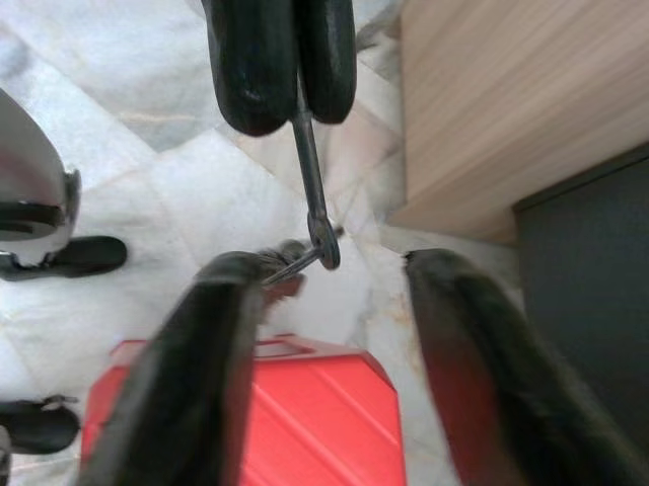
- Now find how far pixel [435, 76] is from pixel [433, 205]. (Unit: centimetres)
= 26
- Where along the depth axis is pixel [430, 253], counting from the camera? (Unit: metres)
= 0.09
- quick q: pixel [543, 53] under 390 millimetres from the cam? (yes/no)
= no
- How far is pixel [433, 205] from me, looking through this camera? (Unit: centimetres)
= 82
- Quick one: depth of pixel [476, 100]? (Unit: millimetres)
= 683
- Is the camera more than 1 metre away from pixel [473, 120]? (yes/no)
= no
